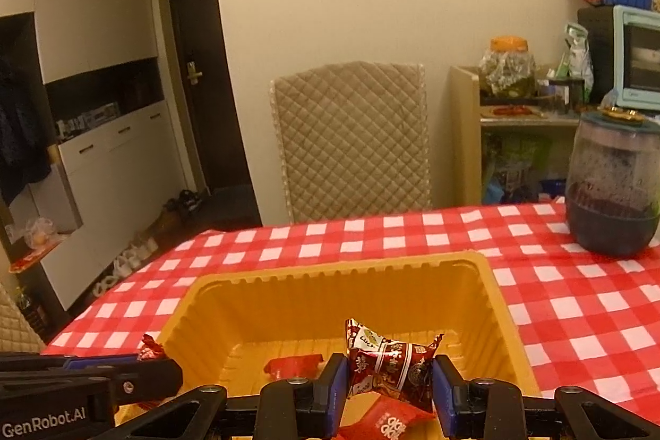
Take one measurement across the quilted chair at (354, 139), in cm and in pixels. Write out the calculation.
Physical size ≈ 42.6 cm
Opposite edges: (278, 147), (427, 132)
Size in the image = √((427 - 278)² + (147 - 132)²) = 150 px
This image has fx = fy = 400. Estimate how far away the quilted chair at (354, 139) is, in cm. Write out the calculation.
Depth = focal length × physical size / size in the image = 400 × 42.6 / 150 = 113.6 cm
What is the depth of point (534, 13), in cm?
104.9
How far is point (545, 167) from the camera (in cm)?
129.4
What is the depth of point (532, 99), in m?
1.011
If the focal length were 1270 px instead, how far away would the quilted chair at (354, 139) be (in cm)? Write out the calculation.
Depth = focal length × physical size / size in the image = 1270 × 42.6 / 150 = 360.7 cm
